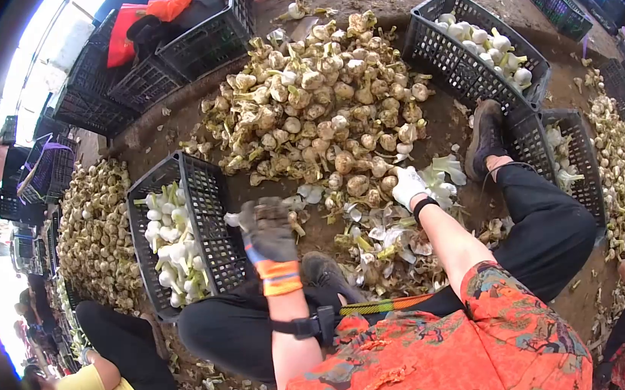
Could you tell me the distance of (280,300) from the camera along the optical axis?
354mm

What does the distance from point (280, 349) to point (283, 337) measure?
22 millimetres

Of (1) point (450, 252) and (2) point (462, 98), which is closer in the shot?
(1) point (450, 252)

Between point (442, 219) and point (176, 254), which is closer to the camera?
point (442, 219)

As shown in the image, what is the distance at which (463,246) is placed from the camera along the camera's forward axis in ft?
1.016

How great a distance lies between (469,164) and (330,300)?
1.839 feet

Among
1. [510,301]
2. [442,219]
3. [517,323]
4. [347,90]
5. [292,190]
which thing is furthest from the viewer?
[292,190]

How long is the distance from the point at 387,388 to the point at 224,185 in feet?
2.337

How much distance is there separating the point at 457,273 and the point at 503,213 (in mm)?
467

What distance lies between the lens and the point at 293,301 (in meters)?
0.359

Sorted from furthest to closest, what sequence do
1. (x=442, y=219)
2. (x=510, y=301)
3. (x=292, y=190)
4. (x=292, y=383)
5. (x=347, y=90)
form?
(x=292, y=190)
(x=347, y=90)
(x=442, y=219)
(x=292, y=383)
(x=510, y=301)

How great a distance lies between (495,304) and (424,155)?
53.1 centimetres

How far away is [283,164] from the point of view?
2.112 feet

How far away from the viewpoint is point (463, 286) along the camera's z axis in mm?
262

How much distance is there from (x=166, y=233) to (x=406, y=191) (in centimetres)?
65.8

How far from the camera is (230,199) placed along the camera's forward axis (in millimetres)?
733

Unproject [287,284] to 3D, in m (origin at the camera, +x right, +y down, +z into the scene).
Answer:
(-0.043, 0.146, 0.364)

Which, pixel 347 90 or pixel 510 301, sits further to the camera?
pixel 347 90

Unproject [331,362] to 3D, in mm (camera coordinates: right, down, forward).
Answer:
(20, 215, 243)

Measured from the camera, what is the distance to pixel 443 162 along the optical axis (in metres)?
0.615

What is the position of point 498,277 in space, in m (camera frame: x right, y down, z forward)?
(0.237, 0.104, 0.215)

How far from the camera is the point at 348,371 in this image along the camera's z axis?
217 mm

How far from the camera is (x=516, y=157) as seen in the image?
1.776 ft
